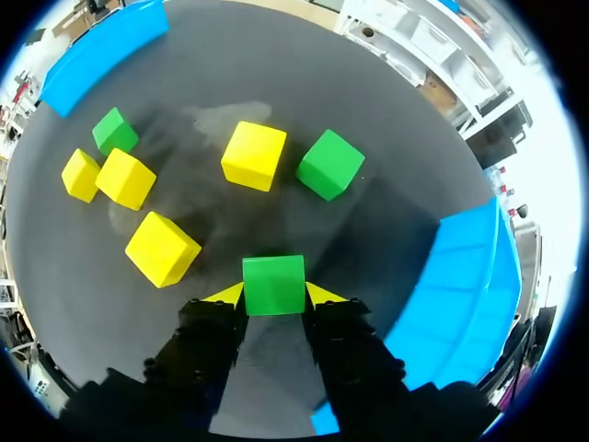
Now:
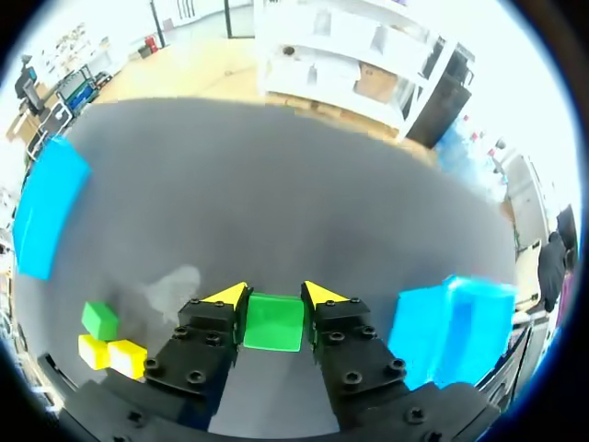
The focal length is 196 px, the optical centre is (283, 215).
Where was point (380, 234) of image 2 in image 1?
[433, 164]
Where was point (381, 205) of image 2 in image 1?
[436, 147]
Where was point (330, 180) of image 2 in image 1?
[403, 108]
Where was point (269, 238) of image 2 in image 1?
[349, 113]
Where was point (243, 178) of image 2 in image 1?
[335, 71]
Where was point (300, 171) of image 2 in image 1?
[381, 90]
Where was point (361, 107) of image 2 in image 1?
hidden
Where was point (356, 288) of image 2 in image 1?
[411, 191]
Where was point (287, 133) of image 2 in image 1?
[374, 66]
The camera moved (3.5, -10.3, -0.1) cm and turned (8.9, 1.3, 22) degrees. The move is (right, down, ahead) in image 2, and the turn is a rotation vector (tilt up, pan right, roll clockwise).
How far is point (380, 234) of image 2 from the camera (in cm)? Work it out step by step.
Match in image 1: (433, 164)
Lens distortion: too large to triangulate
Depth ≈ 17.3 cm
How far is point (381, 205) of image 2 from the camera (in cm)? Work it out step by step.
Match in image 1: (436, 147)
Lens distortion: too large to triangulate
Depth ≈ 18.4 cm
